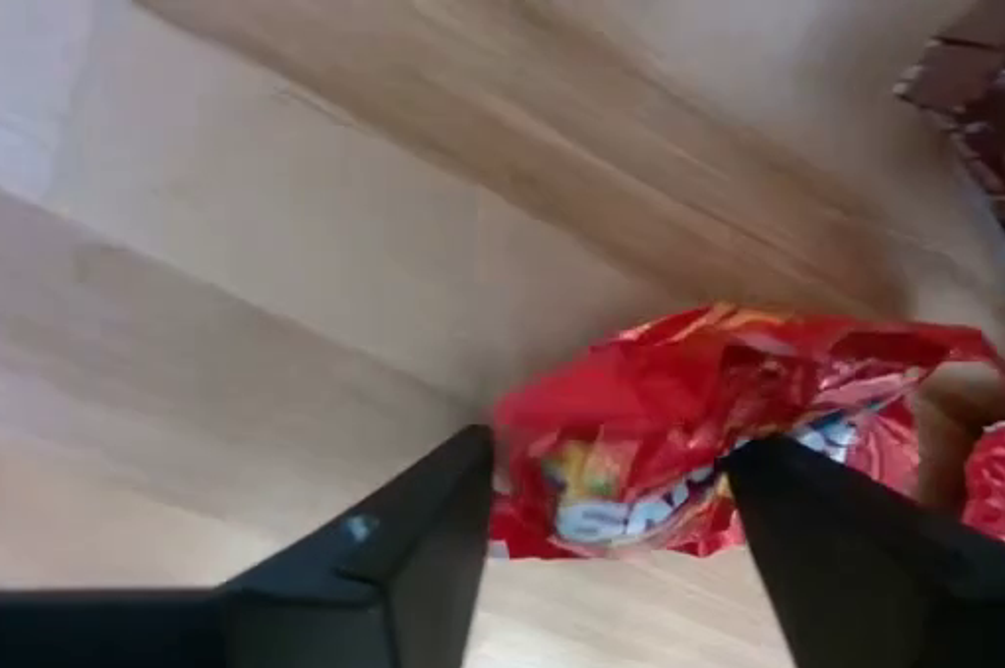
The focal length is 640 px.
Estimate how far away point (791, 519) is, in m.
0.087
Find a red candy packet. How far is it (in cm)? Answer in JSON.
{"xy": [726, 374], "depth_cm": 9.0}
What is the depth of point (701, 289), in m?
0.095
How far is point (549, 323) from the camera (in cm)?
9.6
